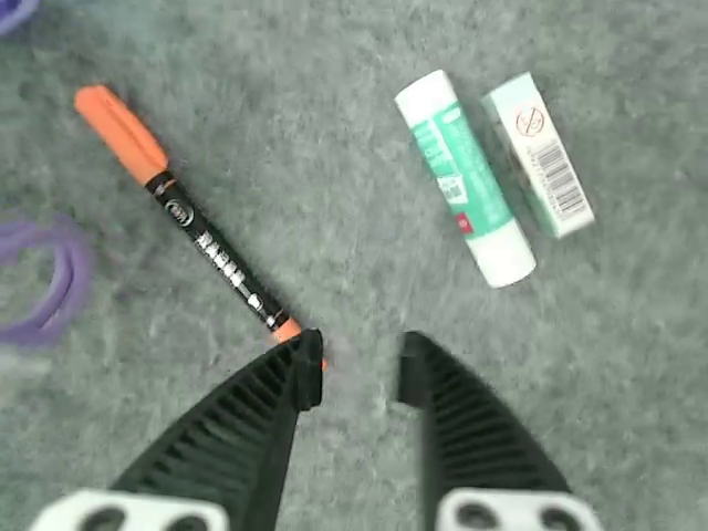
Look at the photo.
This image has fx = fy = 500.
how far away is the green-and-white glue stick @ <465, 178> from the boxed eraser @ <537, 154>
1.1 inches
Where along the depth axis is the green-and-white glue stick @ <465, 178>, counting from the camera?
7.2 inches
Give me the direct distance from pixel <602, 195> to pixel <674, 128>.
1.4 inches
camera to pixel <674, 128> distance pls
7.7 inches
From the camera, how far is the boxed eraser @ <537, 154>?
7.1 inches
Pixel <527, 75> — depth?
7.0 inches
